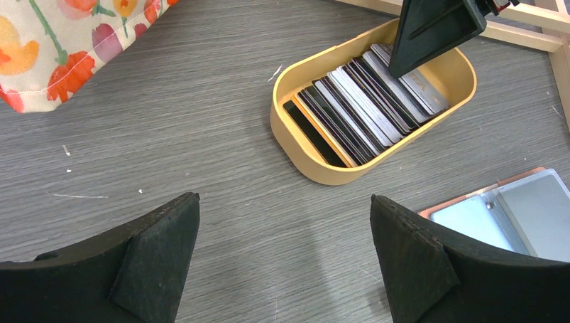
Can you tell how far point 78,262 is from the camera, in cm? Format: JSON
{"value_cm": 6.8}
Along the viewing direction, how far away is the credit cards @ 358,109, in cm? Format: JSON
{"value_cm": 26.6}
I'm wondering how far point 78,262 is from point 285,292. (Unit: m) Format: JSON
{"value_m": 0.174}
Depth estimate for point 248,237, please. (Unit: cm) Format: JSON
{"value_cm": 23.2}
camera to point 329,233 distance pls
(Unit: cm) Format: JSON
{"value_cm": 24.1}
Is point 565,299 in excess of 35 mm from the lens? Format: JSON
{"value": true}
